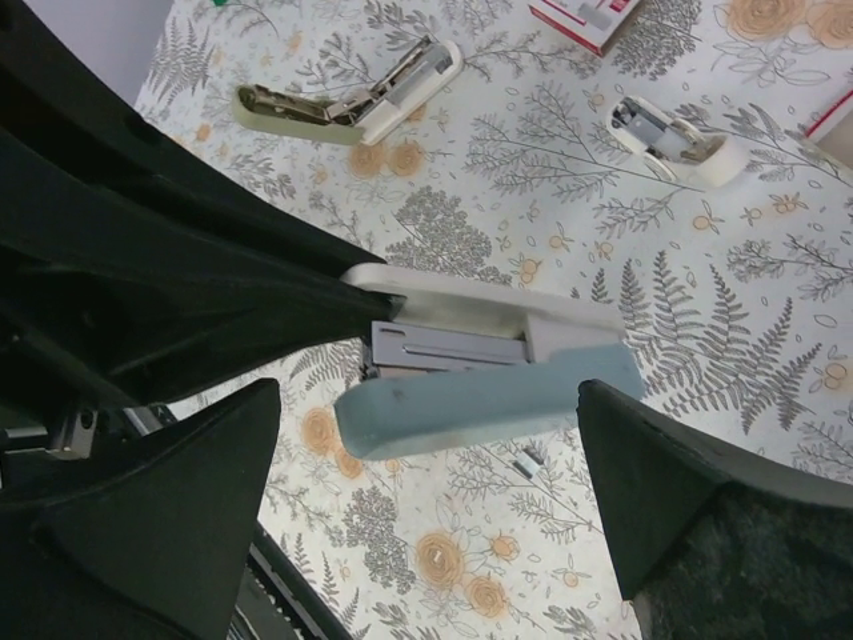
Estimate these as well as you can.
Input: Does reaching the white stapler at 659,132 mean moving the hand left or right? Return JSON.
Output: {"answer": "right"}
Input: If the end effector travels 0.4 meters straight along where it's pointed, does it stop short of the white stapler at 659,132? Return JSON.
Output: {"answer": false}
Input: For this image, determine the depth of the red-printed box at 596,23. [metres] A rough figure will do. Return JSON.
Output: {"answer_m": 0.33}
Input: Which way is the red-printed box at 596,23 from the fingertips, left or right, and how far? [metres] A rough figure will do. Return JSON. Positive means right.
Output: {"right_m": 0.11}
